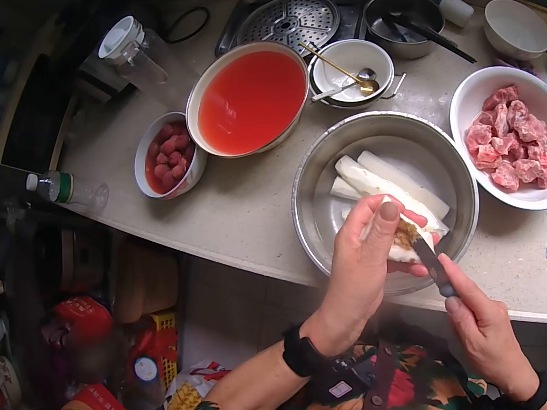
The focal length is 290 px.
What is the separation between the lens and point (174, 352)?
1326 millimetres

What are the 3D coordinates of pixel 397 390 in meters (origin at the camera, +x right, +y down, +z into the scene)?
(0.123, 0.200, 0.244)

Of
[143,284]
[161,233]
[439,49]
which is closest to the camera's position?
[439,49]

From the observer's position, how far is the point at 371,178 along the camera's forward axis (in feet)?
1.233

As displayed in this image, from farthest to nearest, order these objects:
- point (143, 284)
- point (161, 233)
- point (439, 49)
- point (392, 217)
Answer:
point (143, 284), point (161, 233), point (439, 49), point (392, 217)

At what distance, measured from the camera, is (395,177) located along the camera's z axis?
0.368 meters

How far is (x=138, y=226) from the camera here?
566 mm

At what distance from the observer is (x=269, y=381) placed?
24.8cm

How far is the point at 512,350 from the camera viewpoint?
0.568 feet

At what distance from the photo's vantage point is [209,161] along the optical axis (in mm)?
509

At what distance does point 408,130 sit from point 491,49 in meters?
0.273

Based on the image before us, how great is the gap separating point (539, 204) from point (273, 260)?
1.319 ft

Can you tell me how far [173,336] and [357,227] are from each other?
1.388m

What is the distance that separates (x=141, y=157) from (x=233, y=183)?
0.190 meters

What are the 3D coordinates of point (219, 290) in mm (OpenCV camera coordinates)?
(-269, 398, 1325)

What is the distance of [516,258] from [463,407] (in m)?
0.241

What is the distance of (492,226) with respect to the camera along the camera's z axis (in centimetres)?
33.3

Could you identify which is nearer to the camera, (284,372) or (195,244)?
(284,372)

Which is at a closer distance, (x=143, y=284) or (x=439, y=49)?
(x=439, y=49)

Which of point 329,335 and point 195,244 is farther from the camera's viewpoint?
point 195,244

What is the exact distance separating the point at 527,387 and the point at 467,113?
0.376 meters

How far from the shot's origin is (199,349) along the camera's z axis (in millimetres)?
1358

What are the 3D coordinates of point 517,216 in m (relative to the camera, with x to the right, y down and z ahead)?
(0.357, 0.013, 0.317)
